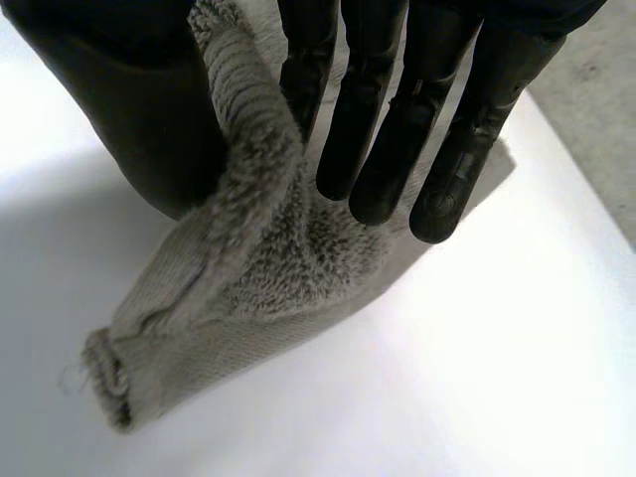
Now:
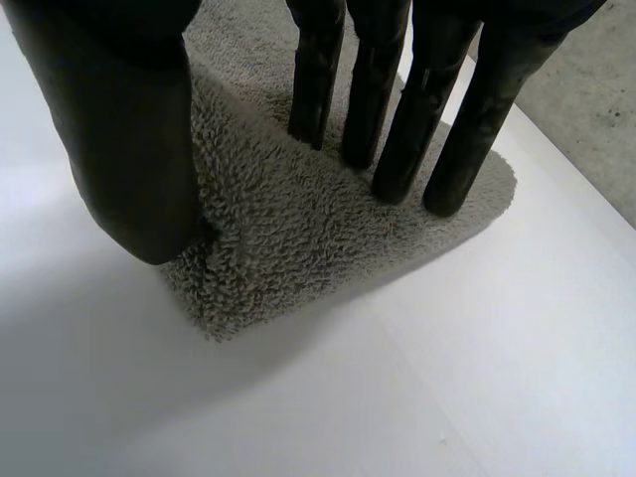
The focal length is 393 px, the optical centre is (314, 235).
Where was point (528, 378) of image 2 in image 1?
[439, 283]
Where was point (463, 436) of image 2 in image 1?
[366, 314]
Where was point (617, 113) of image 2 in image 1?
[592, 67]
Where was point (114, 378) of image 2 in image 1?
[64, 220]
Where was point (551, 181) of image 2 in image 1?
[514, 127]
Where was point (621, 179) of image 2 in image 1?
[586, 134]
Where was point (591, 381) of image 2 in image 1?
[499, 295]
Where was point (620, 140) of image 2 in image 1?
[591, 95]
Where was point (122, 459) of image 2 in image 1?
[68, 277]
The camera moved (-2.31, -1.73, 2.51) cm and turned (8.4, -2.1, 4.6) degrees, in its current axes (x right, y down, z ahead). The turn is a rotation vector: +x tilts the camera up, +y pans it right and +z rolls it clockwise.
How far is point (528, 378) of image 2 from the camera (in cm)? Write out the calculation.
Match in image 1: (439, 283)
Lens distortion: small
With the camera's turn undone = (439, 283) rotated by (-8.4, 2.1, -4.6) degrees = (465, 333)
Disparity in x = 465 - 528 = -63 px
Pixels from centre = 465 - 314 = 151 px
Depth = (focal length * move right - pixels from centre * move ahead) / disparity = (393 * (-2.31) - 151 * 2.51) / (-63) = (-907.83 - 379.01) / (-63) = -1286.84 / (-63) = 20.4 cm
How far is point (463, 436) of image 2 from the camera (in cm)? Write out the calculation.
Match in image 1: (366, 314)
Lens distortion: small
With the camera's turn undone = (366, 314) rotated by (-8.4, 2.1, -4.6) degrees = (392, 372)
Disparity in x = 392 - 463 = -71 px
Pixels from centre = 392 - 314 = 78 px
Depth = (focal length * move right - pixels from centre * move ahead) / disparity = (393 * (-2.31) - 78 * 2.51) / (-71) = (-907.83 - 195.78) / (-71) = -1103.61 / (-71) = 15.5 cm
